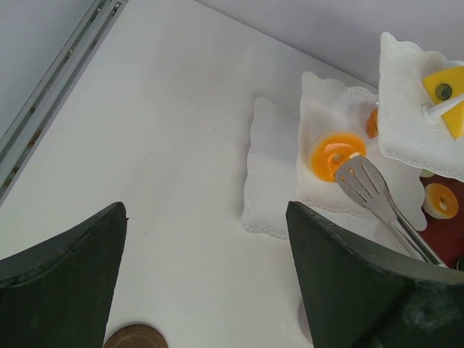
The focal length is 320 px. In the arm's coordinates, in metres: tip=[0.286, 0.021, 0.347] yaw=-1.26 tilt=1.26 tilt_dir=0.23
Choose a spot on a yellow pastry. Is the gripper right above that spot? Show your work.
Yellow pastry: pixel (453, 81)
Spot straight below the gripper: (151, 266)
Offset right in the image: about 0.273 m
Offset up in the image: about 0.162 m
Image right, in the arm's axes = (cos(yaw), sin(yaw)) = (cos(-1.26), sin(-1.26)) = (0.306, -0.952)
Image up, in the arm's axes = (-sin(yaw), cos(yaw)) = (0.952, 0.306)
Move = offset right * image right + offset up * image up = 0.273 * (0.306, -0.952) + 0.162 * (0.952, 0.306) = (0.238, -0.210) m
Goal = tip + move = (0.286, 0.021) + (0.238, -0.210) = (0.524, -0.189) m
Distance to move = sqrt(0.238^2 + (-0.210)^2) = 0.317 m
Lined up (within 0.02 m)? 0.317 >= 0.02, so no
